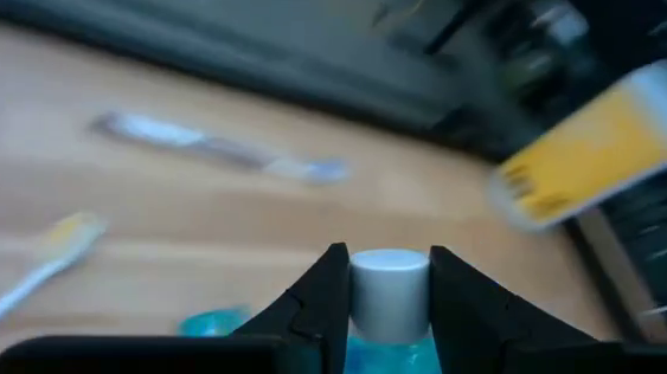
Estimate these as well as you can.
Operator: Please determine whether the spot at (635, 212) is closer to the camera than the small blue bottle seen at (385, 297). Answer yes or no.
Robot: no
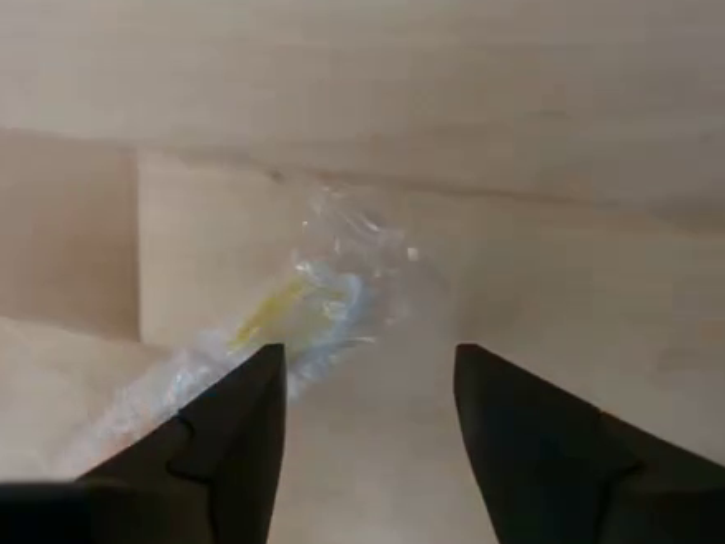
Operator: Please determine whether the spot at (615, 432) is closer to the camera than the wrapped brush seen at (279, 321). Answer yes or no.
Robot: yes
